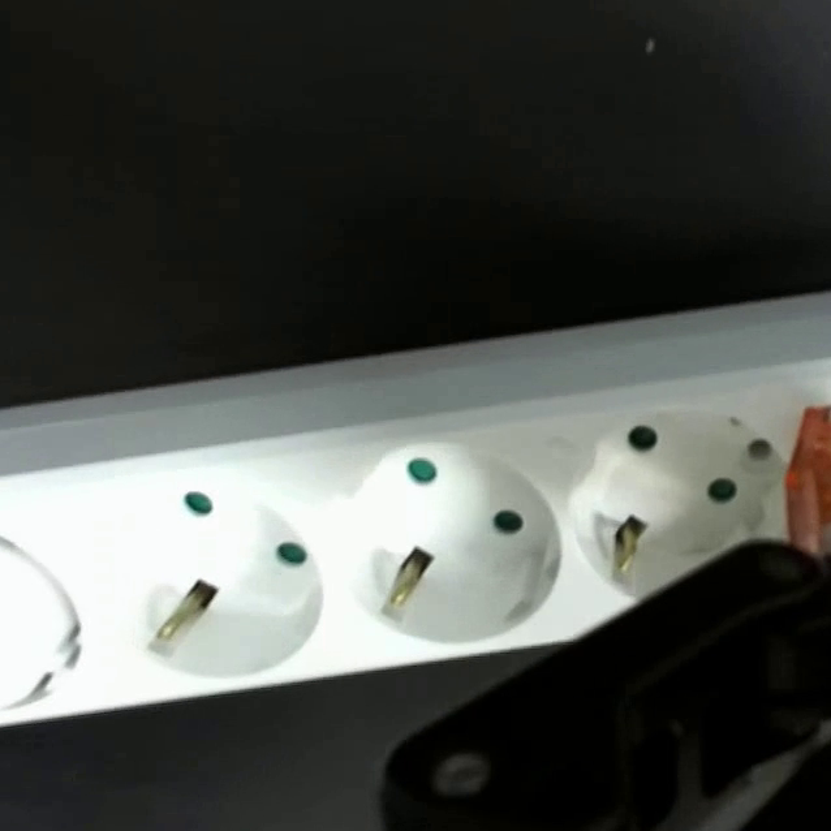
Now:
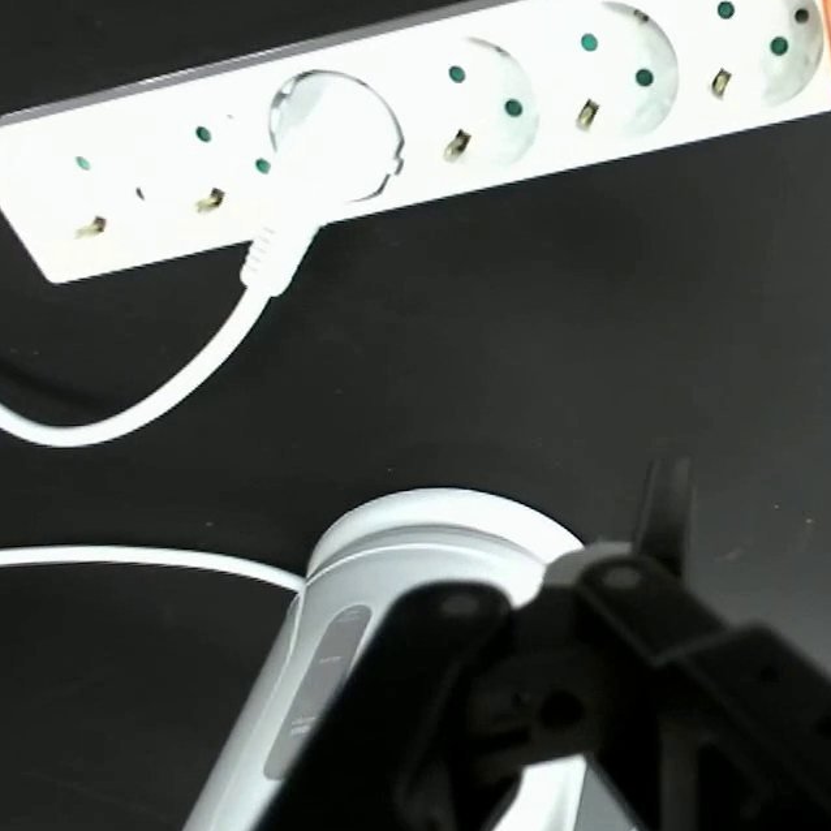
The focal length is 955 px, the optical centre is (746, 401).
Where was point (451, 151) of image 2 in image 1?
[173, 626]
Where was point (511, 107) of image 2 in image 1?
[287, 552]
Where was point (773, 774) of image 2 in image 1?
on the gripper
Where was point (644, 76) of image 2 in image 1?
[507, 519]
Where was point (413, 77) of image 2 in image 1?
[107, 525]
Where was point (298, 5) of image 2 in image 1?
out of view
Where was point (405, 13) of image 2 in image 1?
[137, 383]
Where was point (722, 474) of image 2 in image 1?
out of view
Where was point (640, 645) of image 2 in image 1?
on the gripper
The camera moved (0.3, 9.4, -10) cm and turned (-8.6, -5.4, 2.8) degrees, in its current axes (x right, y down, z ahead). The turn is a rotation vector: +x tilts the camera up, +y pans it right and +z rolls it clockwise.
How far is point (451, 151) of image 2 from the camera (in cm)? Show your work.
In image 1: (173, 626)
Lens distortion: small
Without the rotation = (173, 626) rotated by (8.6, 5.4, -2.8) degrees = (309, 495)
Parallax in y = 495 - 151 = 344 px
Pixels from centre = 495 - 401 = 94 px
Depth = (focal length * move down - pixels from centre * move ahead) / parallax = (955 * 9.4 - 94 * (-10)) / 344 = (8977 - (-940)) / 344 = 9917 / 344 = 28.8 cm
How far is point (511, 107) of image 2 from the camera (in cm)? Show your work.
In image 1: (287, 552)
Lens distortion: small
Without the rotation = (287, 552) rotated by (8.6, 5.4, -2.8) degrees = (403, 423)
Parallax in y = 423 - 107 = 316 px
Pixels from centre = 423 - 401 = 22 px
Depth = (focal length * move down - pixels from centre * move ahead) / parallax = (955 * 9.4 - 22 * (-10)) / 316 = (8977 - (-220)) / 316 = 9197 / 316 = 29.1 cm
